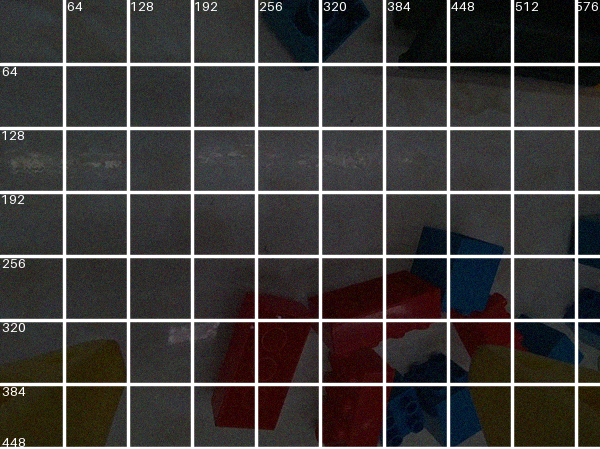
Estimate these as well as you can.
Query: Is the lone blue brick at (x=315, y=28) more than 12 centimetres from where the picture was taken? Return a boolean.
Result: true
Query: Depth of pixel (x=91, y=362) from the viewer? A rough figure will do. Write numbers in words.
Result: eight centimetres
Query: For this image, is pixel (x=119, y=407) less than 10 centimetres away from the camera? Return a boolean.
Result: false
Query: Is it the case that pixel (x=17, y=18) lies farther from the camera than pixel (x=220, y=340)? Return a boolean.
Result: false
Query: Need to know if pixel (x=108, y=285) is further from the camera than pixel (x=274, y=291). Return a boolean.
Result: false
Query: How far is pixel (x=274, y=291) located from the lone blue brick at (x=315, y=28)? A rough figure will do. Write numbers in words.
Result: thirteen centimetres
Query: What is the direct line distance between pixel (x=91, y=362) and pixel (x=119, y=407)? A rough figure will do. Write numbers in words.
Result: thirteen centimetres
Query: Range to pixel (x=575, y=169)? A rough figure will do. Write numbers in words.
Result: twenty-five centimetres
